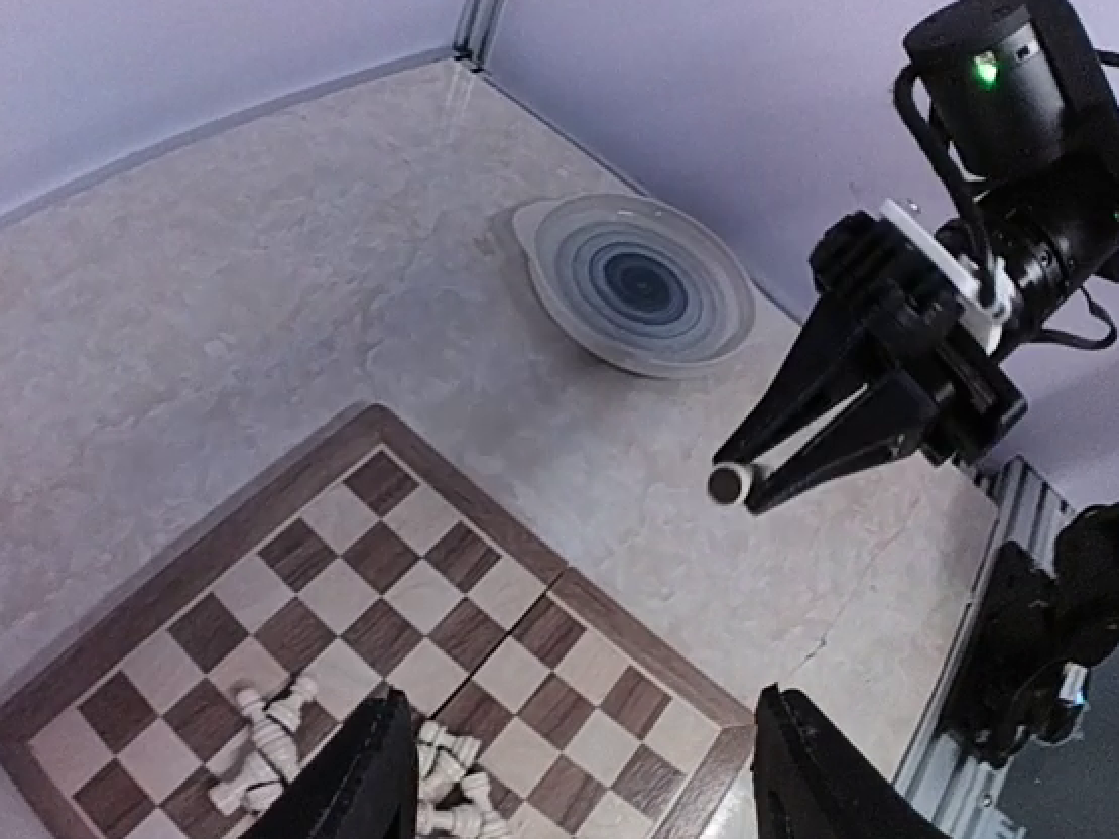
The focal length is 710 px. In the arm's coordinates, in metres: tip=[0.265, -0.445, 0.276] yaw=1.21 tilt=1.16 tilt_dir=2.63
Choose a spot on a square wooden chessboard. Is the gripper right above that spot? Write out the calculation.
Square wooden chessboard: at (363, 571)
Spot straight below the gripper: (424, 814)
Offset right in the picture ≈ -0.037 m
Offset up in the picture ≈ 0.120 m
Picture right, in the arm's axes = (cos(yaw), sin(yaw)) = (cos(1.21), sin(1.21)) = (0.353, 0.936)
Picture up, in the arm's axes = (-sin(yaw), cos(yaw)) = (-0.936, 0.353)
Move = offset right · picture right + offset up · picture up = -0.037 · (0.353, 0.936) + 0.120 · (-0.936, 0.353) = (-0.125, 0.008) m
Target = tip + move = (0.265, -0.445) + (-0.125, 0.008) = (0.140, -0.437) m
Distance to move = √((-0.125)² + 0.008²) = 0.125 m
Lined up (within 0.02 m)? 0.125 ≥ 0.02, so no
